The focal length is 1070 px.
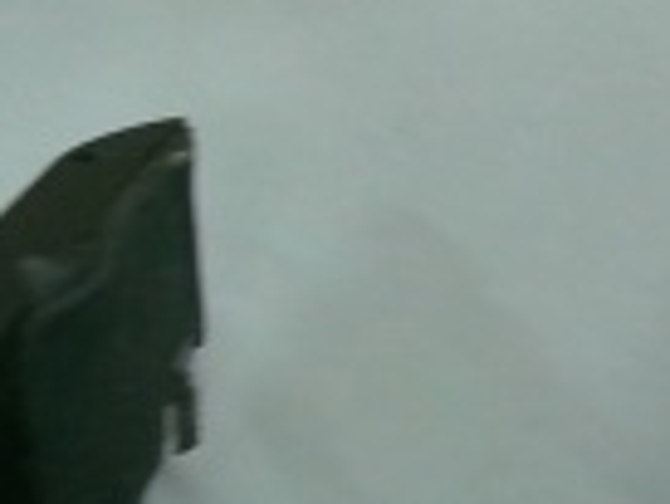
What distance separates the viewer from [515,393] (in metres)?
0.12

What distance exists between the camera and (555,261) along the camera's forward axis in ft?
0.40

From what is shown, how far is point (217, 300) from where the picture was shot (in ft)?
0.41

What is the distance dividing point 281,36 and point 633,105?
4.6cm

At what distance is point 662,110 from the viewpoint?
5.04 inches

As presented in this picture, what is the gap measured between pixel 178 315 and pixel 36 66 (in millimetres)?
62

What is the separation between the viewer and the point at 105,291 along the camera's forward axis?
0.08m

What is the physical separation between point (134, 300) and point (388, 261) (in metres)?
0.05

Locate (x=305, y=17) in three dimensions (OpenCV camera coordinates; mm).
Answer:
(-4, -31, 138)

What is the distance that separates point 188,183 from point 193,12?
5.3 centimetres

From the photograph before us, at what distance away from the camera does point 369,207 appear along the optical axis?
127 millimetres

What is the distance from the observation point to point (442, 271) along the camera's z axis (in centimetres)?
12.3

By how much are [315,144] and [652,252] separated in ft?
0.14

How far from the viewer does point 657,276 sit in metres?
0.12

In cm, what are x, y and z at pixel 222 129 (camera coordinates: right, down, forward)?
(-1.3, -1.5, 13.3)

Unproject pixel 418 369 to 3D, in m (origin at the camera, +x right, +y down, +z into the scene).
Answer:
(0.009, 0.013, 0.119)

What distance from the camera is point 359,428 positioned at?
117 mm
